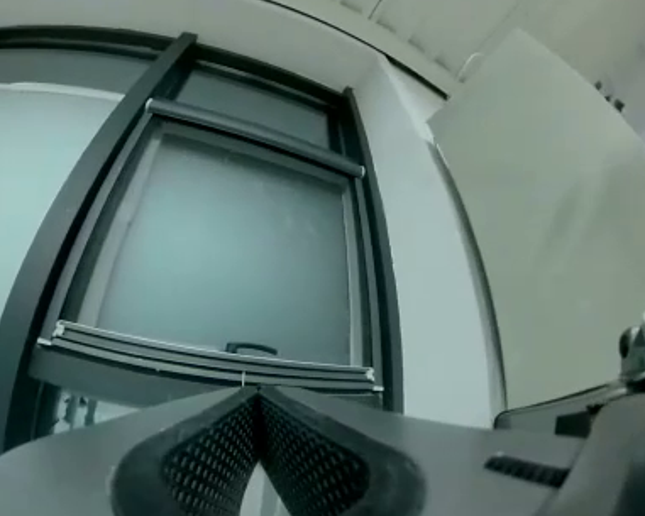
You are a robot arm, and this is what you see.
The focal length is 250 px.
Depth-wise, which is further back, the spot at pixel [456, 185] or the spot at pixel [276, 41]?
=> spot at pixel [276, 41]
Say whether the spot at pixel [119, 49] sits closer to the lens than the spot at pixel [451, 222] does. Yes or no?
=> no
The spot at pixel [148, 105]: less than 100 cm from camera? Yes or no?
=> yes
